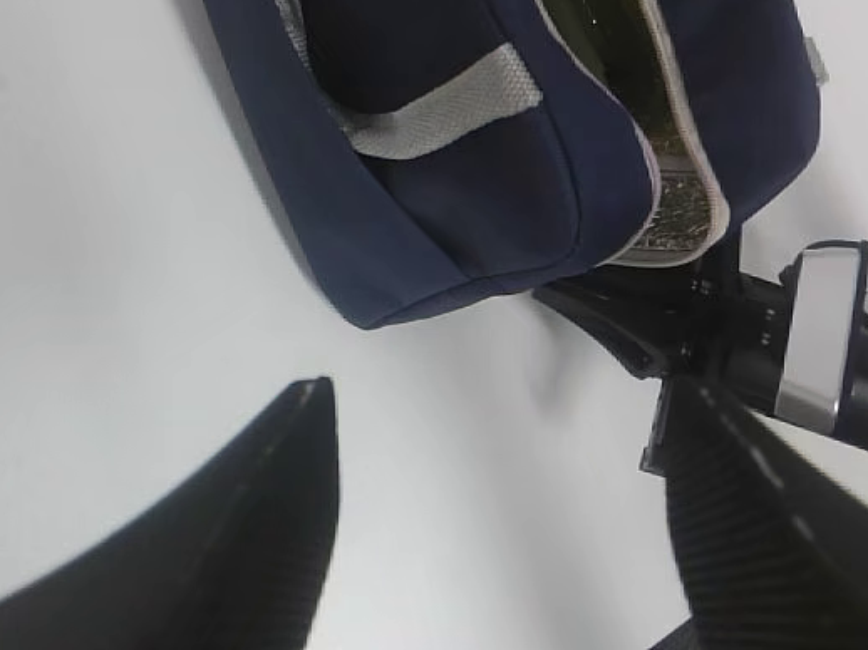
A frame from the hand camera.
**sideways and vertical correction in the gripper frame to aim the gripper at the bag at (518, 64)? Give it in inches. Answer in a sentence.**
The in-plane displacement from the gripper axis to the bag at (518, 64) amounts to 0.4in right and 1.2in up.

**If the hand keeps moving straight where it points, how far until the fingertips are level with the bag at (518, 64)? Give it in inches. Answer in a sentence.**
Counting only the direction the gripper points, the bag at (518, 64) is ahead of the jaw tips by 5.8in.

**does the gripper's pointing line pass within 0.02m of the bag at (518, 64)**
no

